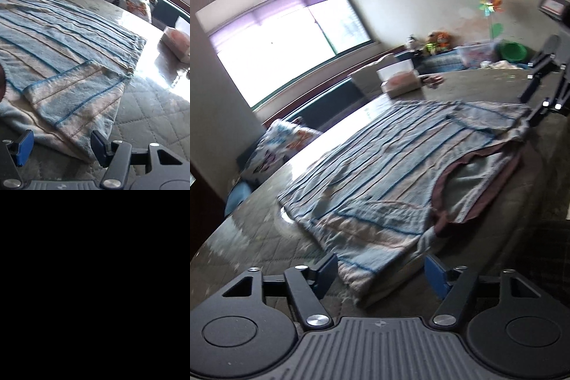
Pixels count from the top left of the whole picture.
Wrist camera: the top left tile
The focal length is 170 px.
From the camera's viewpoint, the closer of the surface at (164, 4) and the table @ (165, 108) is the table @ (165, 108).
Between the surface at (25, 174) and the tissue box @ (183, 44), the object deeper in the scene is the tissue box @ (183, 44).
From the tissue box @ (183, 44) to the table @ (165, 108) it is 29 cm.
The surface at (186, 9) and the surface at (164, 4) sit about 59 cm from each other.
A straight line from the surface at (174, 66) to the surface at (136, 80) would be 20 cm long.
